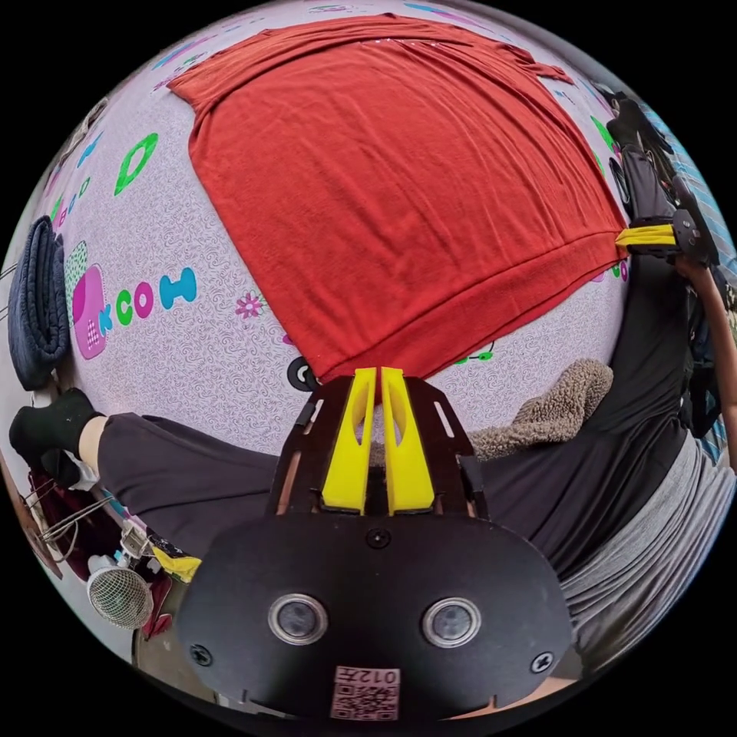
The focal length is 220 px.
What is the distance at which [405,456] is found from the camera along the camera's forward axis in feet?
0.247

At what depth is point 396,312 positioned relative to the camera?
17.3 cm

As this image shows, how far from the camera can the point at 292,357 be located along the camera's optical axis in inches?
7.00

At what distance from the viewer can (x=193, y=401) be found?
7.08 inches

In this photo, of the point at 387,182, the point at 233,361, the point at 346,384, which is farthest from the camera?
the point at 233,361

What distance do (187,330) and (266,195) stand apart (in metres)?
0.141

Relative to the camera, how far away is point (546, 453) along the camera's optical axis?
0.621 ft

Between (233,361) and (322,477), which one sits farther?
(233,361)

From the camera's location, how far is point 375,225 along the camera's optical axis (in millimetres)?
149

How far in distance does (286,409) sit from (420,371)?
12.9 centimetres

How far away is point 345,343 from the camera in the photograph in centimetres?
17.5

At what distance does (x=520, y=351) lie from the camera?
0.668ft

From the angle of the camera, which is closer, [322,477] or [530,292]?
[322,477]

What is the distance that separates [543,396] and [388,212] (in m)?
0.257

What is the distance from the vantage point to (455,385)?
0.208 metres

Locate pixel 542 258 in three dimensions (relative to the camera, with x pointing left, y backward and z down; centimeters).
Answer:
(-17.6, -16.3, -11.9)

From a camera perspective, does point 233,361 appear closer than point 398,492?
No

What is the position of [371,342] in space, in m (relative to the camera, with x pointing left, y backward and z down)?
(0.001, -0.177, -0.026)

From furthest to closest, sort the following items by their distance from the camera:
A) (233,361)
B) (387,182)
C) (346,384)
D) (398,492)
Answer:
(233,361) > (387,182) > (346,384) > (398,492)

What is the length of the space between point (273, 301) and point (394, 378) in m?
0.118

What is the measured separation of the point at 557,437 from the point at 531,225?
22.6 centimetres

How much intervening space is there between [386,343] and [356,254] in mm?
77

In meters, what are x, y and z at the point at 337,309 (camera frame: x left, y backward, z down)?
(0.028, -0.167, -0.051)
